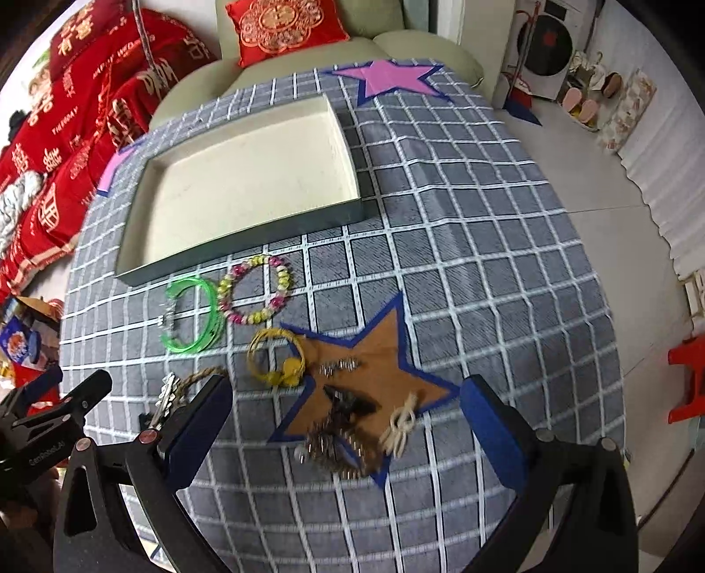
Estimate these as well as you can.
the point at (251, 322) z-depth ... 22.8 centimeters
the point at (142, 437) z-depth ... 6.3 centimeters
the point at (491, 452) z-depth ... 7.6 centimeters
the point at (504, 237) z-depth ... 23.4 centimeters
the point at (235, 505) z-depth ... 18.0 centimeters
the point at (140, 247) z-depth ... 27.1 centimeters
